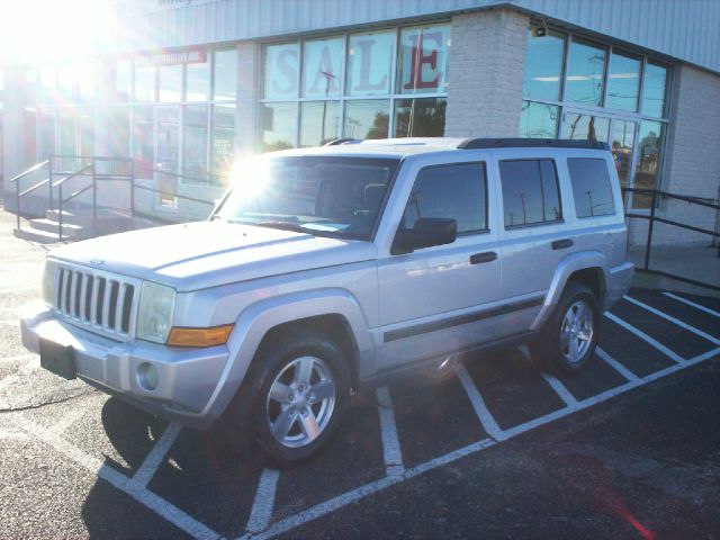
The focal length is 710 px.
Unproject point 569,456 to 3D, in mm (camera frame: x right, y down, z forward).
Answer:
(1305, 1158, 4410)

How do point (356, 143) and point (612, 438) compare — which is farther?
point (356, 143)

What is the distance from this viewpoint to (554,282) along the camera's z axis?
564 centimetres

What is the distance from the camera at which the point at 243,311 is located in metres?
3.73

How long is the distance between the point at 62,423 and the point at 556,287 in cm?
375

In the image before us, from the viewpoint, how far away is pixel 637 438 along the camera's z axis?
4746 millimetres

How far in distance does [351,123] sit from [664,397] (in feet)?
26.3

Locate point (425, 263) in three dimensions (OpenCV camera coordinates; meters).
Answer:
(0.42, -0.04, 4.55)

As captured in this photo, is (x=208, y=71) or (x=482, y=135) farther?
(x=208, y=71)

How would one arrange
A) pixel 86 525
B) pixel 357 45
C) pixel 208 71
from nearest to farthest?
pixel 86 525, pixel 357 45, pixel 208 71

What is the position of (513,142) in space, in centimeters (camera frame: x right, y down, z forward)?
(120, -100, 554)

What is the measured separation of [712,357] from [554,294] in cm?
244

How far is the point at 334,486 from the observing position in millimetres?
3883

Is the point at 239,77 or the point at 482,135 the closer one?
the point at 482,135

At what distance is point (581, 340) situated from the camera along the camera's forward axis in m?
6.17

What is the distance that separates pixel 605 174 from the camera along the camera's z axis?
6398 mm

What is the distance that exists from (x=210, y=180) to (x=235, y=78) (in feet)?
7.22

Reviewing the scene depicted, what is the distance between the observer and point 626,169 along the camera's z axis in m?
13.7

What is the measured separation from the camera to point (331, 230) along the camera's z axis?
177 inches

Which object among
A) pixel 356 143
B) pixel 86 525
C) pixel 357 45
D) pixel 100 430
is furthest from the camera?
pixel 357 45

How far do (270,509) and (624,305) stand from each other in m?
6.64

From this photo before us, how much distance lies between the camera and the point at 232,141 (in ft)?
48.4

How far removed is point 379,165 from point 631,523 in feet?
8.53
